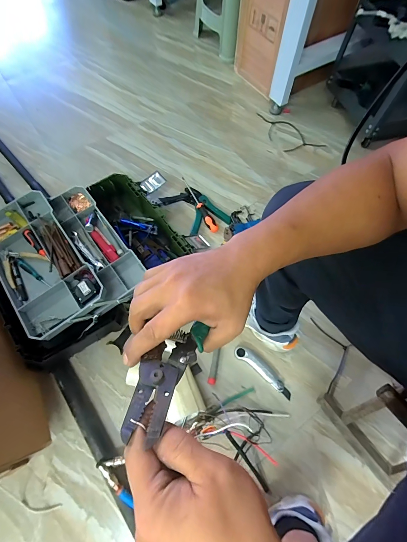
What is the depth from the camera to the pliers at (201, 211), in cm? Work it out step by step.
Edges: (157, 204), (231, 221)
Actual size across the view ≈ 26.1 cm
Size in the image = √((231 - 157)² + (221 - 204)²) = 76 px
Focal length ≈ 280 px
Depth = focal length × actual size / size in the image = 280 × 26.1 / 76 = 96.2 cm
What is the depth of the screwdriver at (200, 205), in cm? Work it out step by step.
Edges: (181, 178), (217, 231)
Actual size across the view ≈ 21.8 cm
Size in the image = √((217 - 181)² + (231 - 178)²) = 64 px
Depth = focal length × actual size / size in the image = 280 × 21.8 / 64 = 95.4 cm
